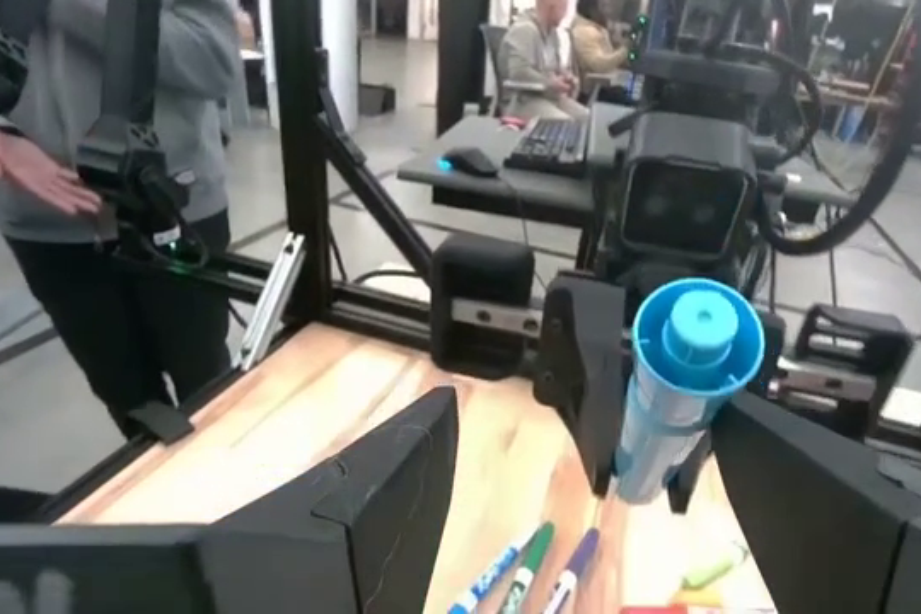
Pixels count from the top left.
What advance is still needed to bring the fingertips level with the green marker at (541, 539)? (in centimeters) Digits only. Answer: 23.6
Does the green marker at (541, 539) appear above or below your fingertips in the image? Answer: below
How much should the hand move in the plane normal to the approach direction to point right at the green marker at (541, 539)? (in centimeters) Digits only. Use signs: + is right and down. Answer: -0.3, 25.7
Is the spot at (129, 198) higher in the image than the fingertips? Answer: yes
